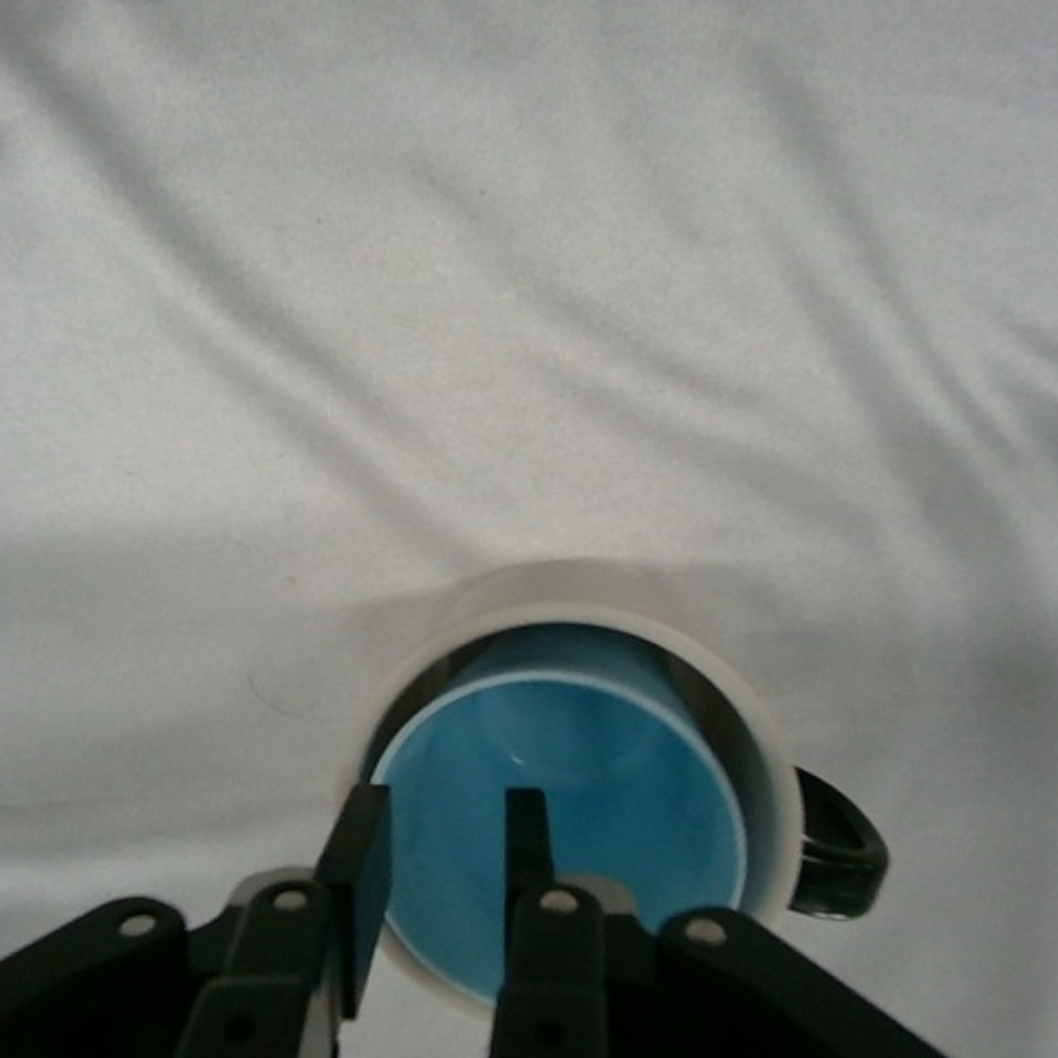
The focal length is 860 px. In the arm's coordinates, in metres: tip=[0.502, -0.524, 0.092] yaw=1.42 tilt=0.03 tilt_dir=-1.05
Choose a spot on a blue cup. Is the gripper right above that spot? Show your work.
Blue cup: at (605, 794)
Where the gripper would land: (465, 746)
Gap right in the image ≈ 0.038 m
Gap up in the image ≈ -0.017 m
Image right, in the arm's axes = (cos(yaw), sin(yaw)) = (cos(1.42), sin(1.42)) = (0.150, 0.989)
Image up, in the arm's axes = (-sin(yaw), cos(yaw)) = (-0.989, 0.150)
Move = gap right · image right + gap up · image up = 0.038 · (0.150, 0.989) + (-0.017) · (-0.989, 0.150) = (0.023, 0.035) m
New position = tip + move = (0.502, -0.524) + (0.023, 0.035) = (0.525, -0.489) m
Distance to move = √(0.023² + 0.035²) = 0.042 m
Lined up (within 0.02 m)? 0.042 ≥ 0.02, so no
